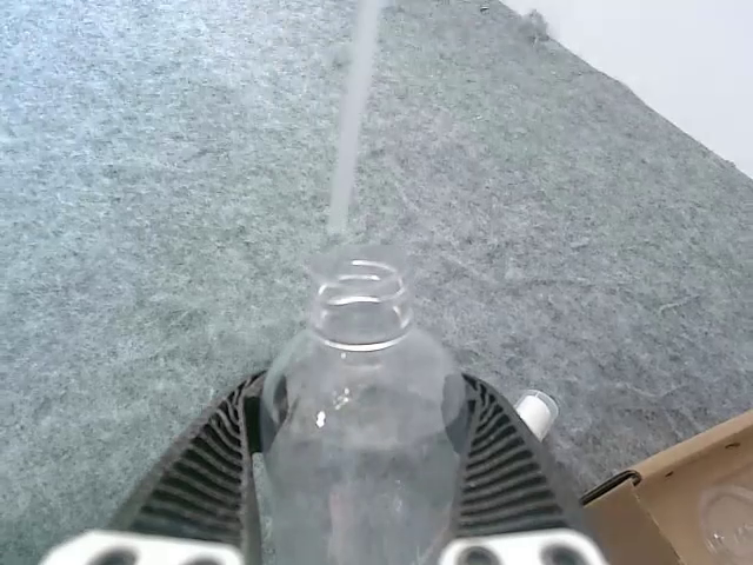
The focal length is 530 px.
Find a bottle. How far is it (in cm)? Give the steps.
Pixel: (365, 412)
Opposite edges: (262, 405), (466, 405)
Apparent size = 466 - 262 = 204 px
Physical size ≈ 4.4 cm
Distance = focal length × physical size / apparent size = 530 × 4.4 / 204 = 11.4 cm
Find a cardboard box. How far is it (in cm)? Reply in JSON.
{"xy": [678, 509], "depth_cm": 22.9}
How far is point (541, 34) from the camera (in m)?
0.483
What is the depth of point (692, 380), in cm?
27.5
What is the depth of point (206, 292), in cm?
26.0
